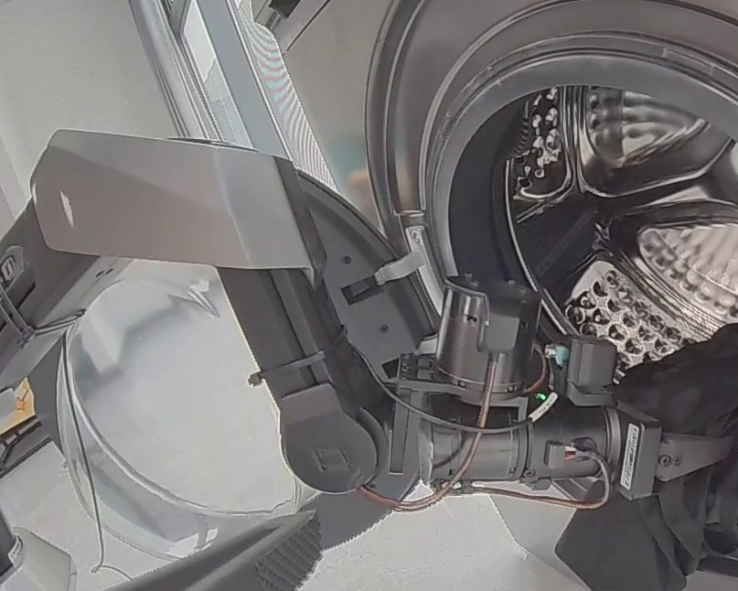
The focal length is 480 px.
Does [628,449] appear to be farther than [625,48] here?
Yes

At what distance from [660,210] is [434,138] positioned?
34.8 centimetres

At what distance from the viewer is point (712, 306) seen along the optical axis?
0.458m

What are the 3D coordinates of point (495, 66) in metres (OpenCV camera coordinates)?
(0.060, -0.121, 0.227)

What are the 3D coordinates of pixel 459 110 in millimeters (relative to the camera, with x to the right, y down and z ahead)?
(49, -109, 266)

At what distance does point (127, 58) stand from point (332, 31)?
4.285m

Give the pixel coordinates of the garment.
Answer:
(730, 401)

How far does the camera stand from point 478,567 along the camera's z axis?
0.662m

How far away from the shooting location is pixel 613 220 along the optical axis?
547mm

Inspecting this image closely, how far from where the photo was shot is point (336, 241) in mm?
392

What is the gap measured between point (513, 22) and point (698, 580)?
0.436 metres

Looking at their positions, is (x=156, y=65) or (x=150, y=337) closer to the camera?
(x=150, y=337)

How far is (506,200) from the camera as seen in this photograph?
38.4 cm

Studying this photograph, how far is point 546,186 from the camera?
559 millimetres

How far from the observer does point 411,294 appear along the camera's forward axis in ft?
1.355

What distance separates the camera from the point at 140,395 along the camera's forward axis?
1.511ft

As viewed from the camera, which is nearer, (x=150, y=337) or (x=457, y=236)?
(x=457, y=236)

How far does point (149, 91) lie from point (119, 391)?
4133 millimetres
